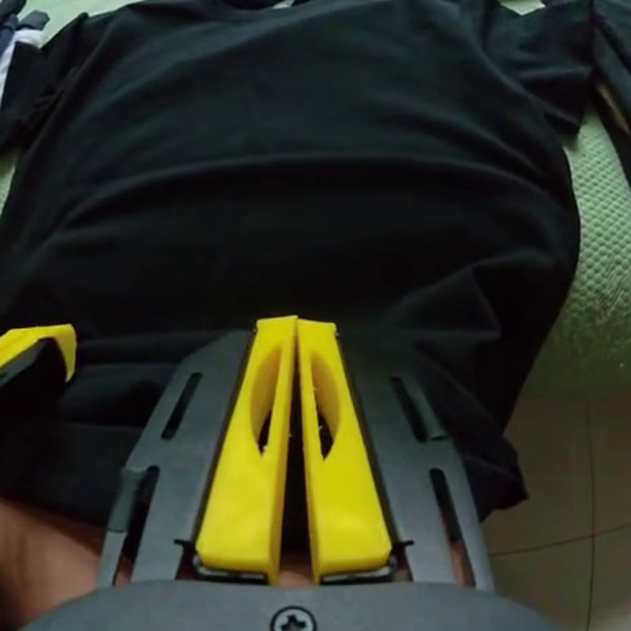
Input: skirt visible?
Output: No
